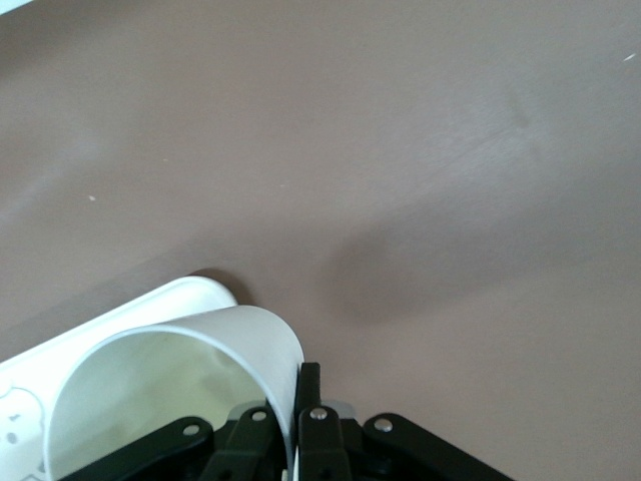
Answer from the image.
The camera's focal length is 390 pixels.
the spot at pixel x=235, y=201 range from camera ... 11.1 in.
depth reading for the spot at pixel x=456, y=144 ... 10.4 in.
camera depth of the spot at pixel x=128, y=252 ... 11.5 in.
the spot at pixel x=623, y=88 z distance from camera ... 9.9 in.
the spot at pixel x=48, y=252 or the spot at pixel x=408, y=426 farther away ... The spot at pixel x=48, y=252.
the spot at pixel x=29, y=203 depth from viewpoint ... 11.6 in.
